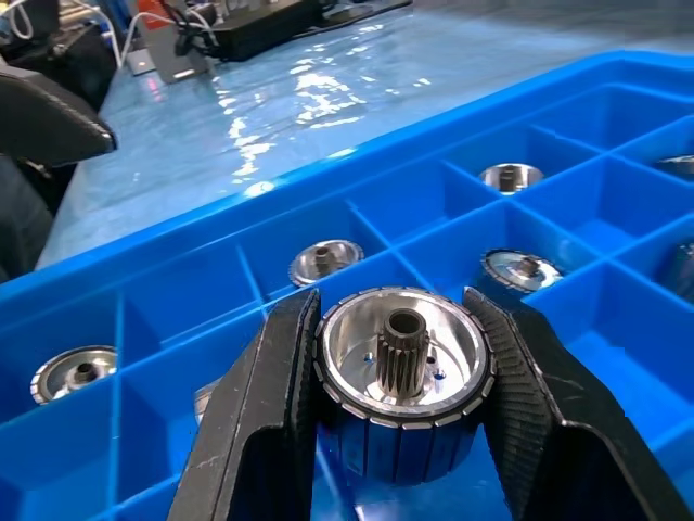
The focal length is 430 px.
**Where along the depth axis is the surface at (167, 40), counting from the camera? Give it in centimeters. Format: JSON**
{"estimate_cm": 66.1}

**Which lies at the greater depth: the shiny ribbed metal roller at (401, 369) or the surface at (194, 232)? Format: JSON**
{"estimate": "surface at (194, 232)"}

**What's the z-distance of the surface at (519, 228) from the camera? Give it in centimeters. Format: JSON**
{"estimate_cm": 17.7}

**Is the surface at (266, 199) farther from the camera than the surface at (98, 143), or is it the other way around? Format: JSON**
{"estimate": "surface at (266, 199)"}

